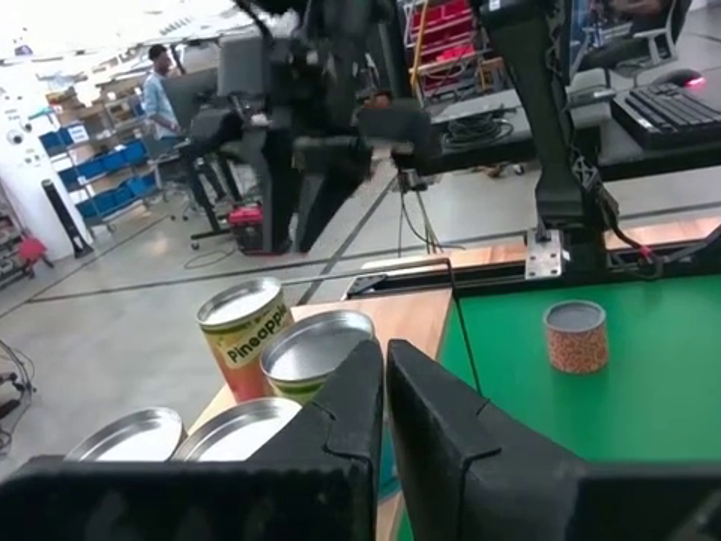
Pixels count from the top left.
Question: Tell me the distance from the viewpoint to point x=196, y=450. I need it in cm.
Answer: 21.4 centimeters

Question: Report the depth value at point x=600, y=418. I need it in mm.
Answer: 486 millimeters

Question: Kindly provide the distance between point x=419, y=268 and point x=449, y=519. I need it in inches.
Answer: 32.3 inches

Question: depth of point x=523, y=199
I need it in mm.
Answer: 3495 millimeters

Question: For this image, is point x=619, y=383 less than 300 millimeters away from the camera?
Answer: nope

